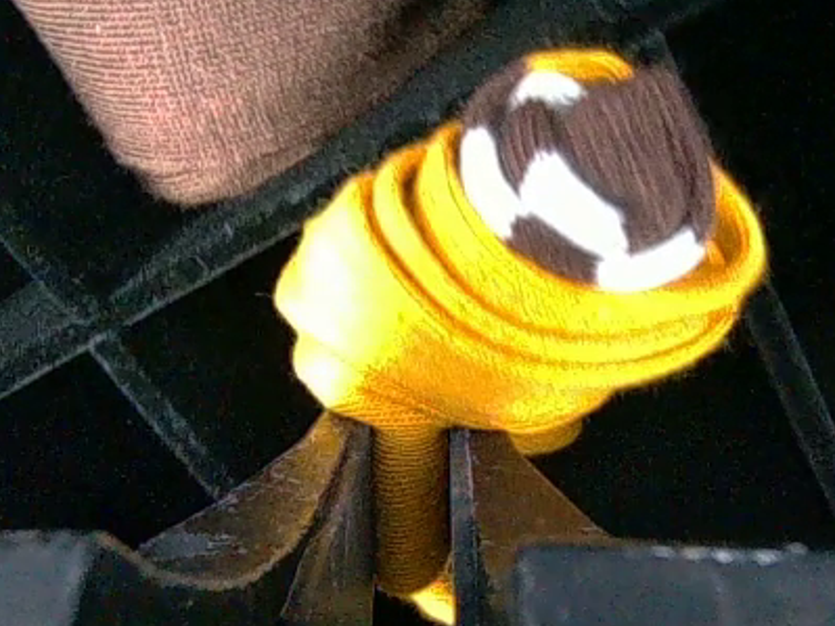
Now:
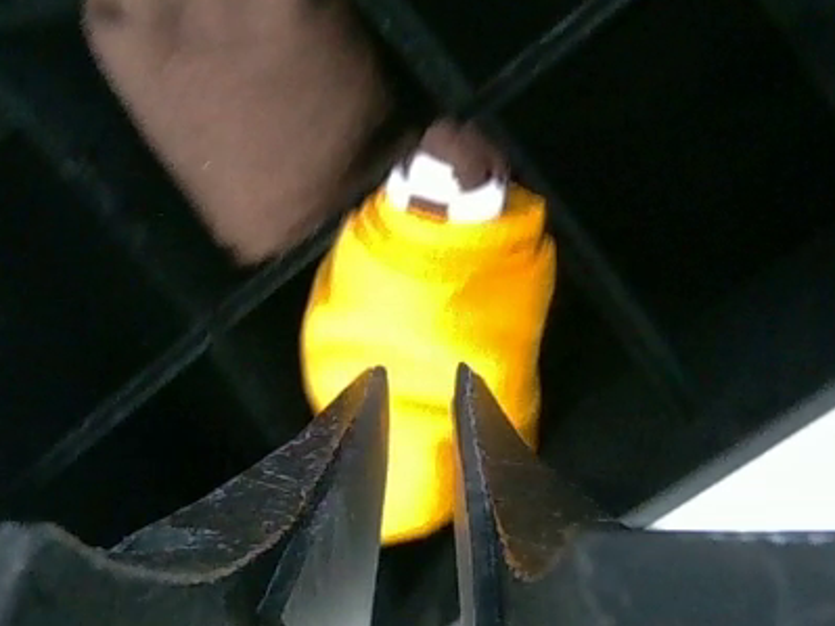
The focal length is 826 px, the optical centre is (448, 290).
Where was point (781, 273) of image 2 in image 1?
out of view
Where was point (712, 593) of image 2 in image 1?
on the gripper
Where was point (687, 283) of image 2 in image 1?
[822, 271]
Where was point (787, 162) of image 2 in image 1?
out of view
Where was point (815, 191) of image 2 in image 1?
out of view
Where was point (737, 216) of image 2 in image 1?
out of view
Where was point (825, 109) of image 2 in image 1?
out of view
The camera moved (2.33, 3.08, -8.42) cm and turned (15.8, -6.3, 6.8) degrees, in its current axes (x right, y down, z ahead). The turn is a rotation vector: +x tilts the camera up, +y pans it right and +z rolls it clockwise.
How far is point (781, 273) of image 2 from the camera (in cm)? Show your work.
In image 1: out of view, so can't triangulate
Depth: about 21.6 cm
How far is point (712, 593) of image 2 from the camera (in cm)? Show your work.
In image 1: it moves with the camera, so can't triangulate
Depth: about 3.2 cm
